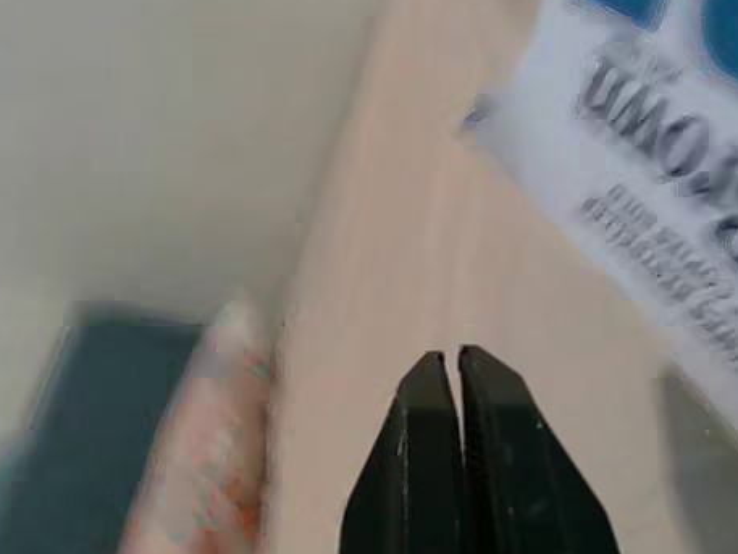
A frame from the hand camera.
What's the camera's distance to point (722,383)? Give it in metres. 0.097 m
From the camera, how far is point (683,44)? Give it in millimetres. 110 mm
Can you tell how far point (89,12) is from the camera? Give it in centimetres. 88.2 cm
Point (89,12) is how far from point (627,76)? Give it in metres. 0.916 m
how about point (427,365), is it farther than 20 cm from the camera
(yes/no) No
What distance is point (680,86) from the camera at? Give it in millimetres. 110 mm
